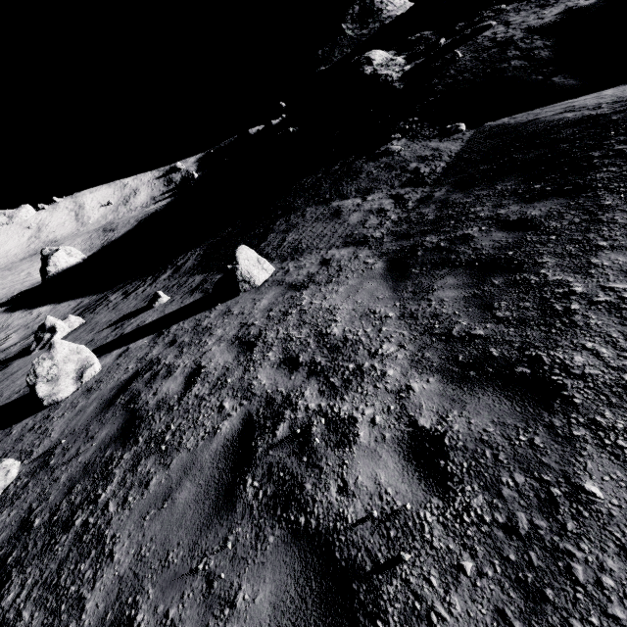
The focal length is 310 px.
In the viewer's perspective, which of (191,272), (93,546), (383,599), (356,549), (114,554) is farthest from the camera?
(191,272)

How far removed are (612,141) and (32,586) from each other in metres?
10.4

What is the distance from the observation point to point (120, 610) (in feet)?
8.31

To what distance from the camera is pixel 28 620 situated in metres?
2.83

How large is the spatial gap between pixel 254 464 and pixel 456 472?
1897 millimetres

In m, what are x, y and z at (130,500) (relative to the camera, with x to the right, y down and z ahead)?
(-2.04, 2.08, 3.50)

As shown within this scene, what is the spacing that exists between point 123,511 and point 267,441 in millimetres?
1745

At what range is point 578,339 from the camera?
2793 mm

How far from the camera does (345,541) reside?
2.27m

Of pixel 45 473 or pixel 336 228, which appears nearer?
pixel 45 473

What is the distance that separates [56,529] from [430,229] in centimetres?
747

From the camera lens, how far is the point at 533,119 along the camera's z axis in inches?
381

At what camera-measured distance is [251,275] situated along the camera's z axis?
848 centimetres

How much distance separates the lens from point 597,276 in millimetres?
3275

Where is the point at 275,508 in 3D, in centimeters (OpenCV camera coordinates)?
(-32, 168, 269)

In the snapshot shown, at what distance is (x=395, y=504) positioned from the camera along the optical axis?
2.35m

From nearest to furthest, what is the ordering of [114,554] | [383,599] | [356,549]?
[383,599]
[356,549]
[114,554]

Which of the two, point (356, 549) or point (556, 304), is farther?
point (556, 304)

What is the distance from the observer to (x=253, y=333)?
5.90m

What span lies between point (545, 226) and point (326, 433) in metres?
4.25

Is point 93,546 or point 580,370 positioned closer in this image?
point 580,370

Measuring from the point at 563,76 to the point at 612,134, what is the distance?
969 cm

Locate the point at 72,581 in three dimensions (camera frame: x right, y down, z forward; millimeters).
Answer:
(-2288, 2539, 2971)
